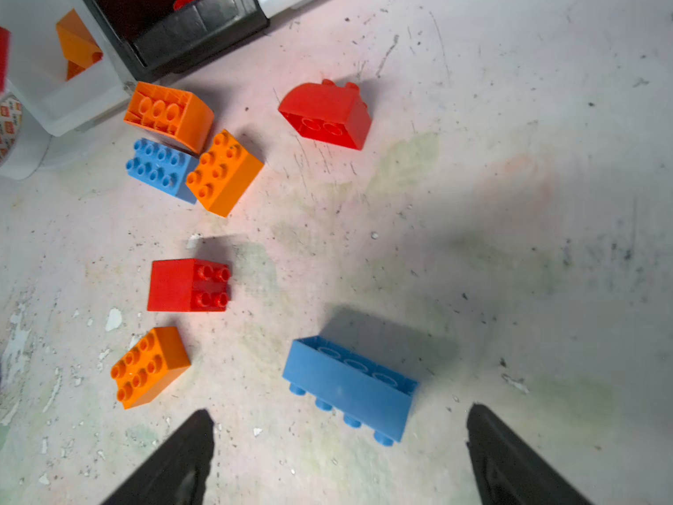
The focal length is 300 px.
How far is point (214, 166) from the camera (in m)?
0.21
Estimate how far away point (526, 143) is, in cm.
15.7
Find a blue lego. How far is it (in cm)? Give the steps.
Pixel: (350, 384)
Edges: (287, 360), (407, 416)
Apparent size = sqrt((407 - 287)^2 + (416 - 360)^2) = 132 px
Real size ≈ 6.2 cm
Depth = focal length * real size / apparent size = 300 * 6.2 / 132 = 14.1 cm
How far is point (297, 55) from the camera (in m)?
0.23
